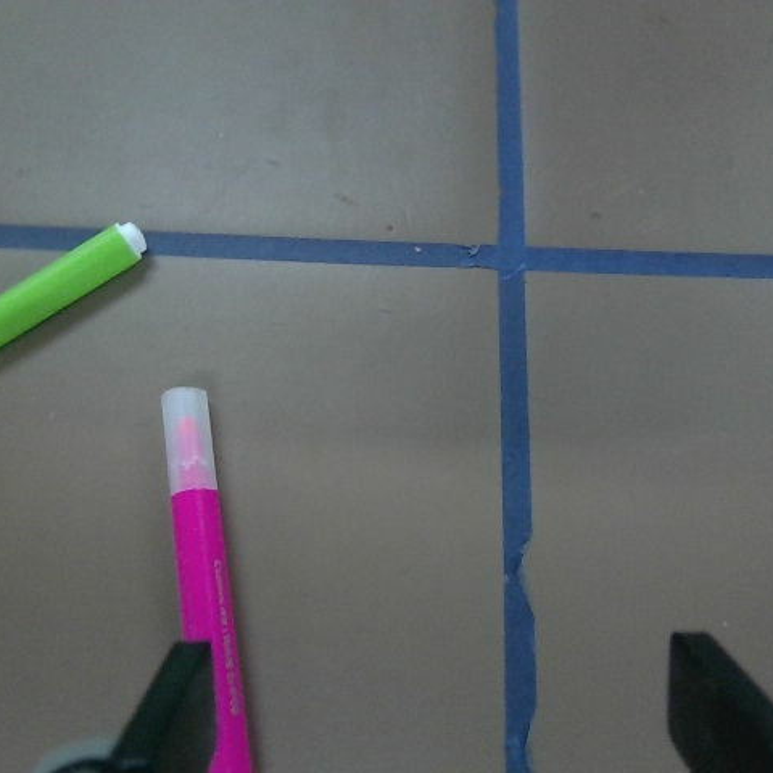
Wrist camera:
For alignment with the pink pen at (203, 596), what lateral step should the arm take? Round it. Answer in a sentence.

The off-center distance of the pink pen at (203, 596) from the gripper centerline is 7 centimeters left.

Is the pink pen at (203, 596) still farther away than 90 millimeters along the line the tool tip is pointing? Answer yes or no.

no

